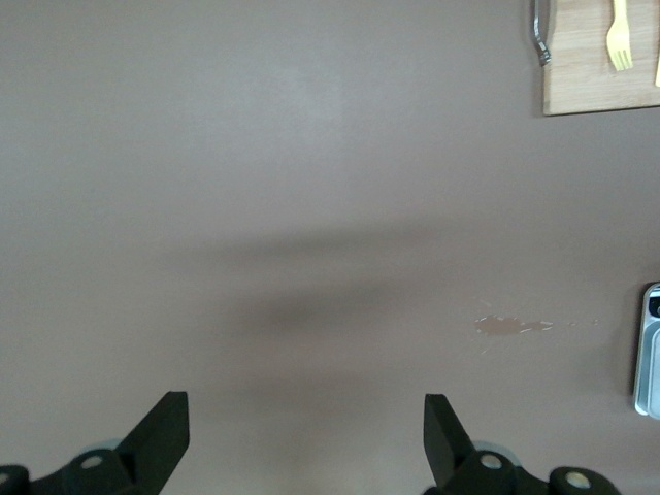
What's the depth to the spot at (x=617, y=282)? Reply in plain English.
Estimated at 55.9 cm.
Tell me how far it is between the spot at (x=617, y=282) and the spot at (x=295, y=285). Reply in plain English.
About 45.2 cm apart.
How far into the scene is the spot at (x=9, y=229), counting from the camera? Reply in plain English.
I'd estimate 49.8 cm.
